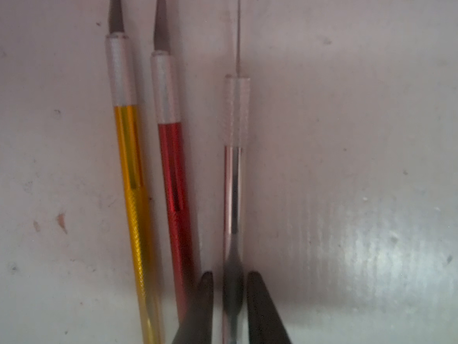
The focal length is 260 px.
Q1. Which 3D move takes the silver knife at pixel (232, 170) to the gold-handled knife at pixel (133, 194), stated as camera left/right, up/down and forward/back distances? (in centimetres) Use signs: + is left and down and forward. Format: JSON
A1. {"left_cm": 3.5, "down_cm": 0.8, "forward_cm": 0.4}

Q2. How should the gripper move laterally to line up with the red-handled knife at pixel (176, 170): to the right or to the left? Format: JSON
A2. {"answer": "left"}

